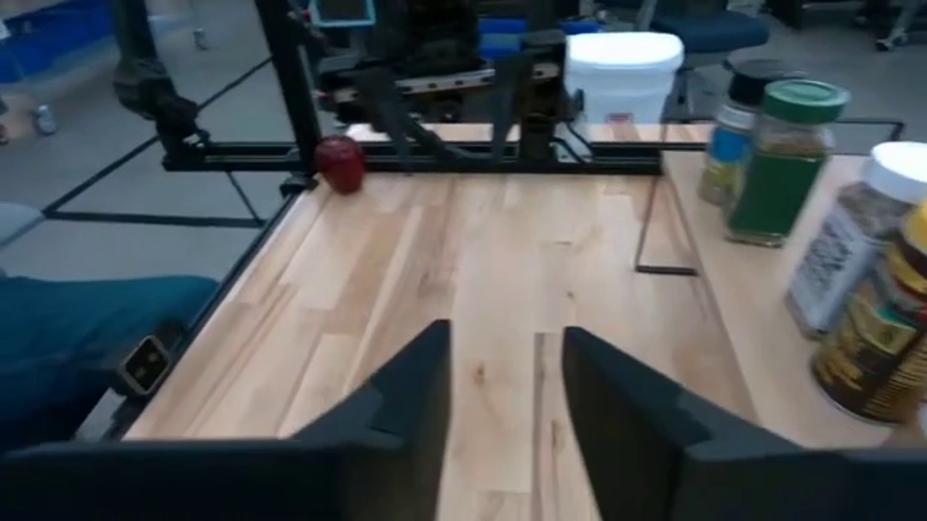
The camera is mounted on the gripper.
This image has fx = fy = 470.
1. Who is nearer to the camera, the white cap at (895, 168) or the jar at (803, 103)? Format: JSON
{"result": "white cap"}
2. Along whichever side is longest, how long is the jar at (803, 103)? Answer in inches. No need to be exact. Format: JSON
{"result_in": 4}
